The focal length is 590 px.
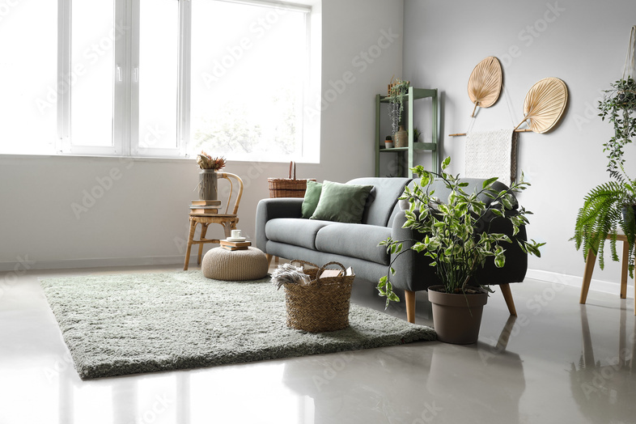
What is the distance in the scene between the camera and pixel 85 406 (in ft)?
6.25

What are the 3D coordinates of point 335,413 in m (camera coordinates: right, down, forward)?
(0.05, 0.64, 1.90)

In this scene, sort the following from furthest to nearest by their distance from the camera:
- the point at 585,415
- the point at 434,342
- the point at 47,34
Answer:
the point at 47,34 > the point at 434,342 > the point at 585,415

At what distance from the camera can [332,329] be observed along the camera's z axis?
2859 mm

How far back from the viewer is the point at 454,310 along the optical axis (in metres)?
2.78

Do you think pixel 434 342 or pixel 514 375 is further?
pixel 434 342

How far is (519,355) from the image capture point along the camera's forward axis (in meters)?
2.62

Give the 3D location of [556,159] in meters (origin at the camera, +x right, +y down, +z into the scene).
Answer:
(1.87, -0.42, 4.73)

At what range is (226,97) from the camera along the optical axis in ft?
19.7

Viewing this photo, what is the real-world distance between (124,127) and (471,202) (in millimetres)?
3842

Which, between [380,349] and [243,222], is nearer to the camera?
[380,349]

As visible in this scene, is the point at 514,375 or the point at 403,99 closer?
the point at 514,375

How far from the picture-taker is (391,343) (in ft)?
9.02

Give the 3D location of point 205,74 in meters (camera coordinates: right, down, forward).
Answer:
(-1.14, -1.38, 5.91)

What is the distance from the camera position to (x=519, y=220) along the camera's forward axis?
2.69 meters

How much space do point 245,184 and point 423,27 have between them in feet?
8.25

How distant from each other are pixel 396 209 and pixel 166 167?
2552 mm

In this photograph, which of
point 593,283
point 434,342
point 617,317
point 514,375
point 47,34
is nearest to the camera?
point 514,375

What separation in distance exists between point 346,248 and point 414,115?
315 cm

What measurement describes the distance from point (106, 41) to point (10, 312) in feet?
9.98

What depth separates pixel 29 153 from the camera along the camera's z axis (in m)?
5.16

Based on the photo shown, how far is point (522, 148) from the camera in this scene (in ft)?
16.6

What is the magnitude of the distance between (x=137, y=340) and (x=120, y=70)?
11.6 ft
